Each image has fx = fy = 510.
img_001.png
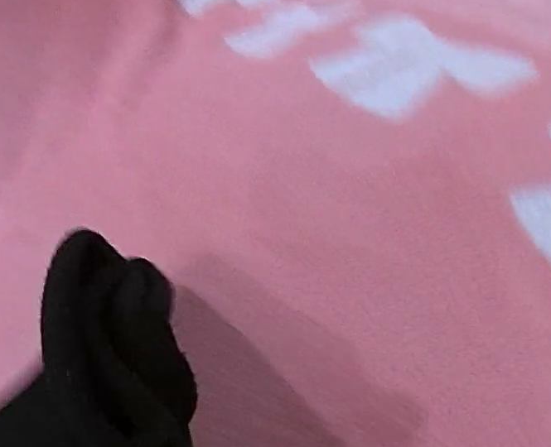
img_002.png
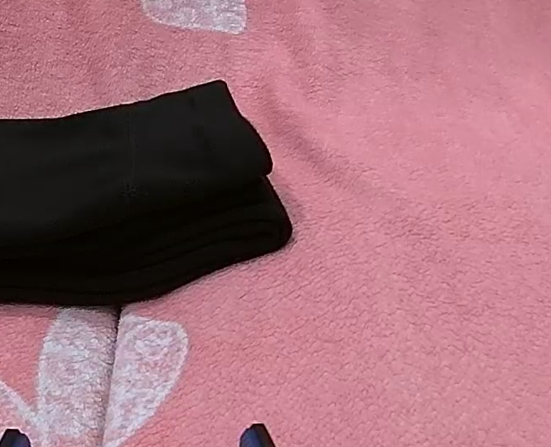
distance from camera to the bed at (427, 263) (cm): 26.1
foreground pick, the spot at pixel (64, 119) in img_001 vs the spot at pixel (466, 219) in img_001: spot at pixel (466, 219) in img_001
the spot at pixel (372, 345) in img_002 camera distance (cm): 21.5
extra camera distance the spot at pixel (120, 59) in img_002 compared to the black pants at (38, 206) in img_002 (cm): 18.2
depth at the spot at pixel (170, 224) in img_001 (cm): 23.9
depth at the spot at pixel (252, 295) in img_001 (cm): 19.8
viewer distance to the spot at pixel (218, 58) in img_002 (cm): 44.2
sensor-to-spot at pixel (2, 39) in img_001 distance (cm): 37.6
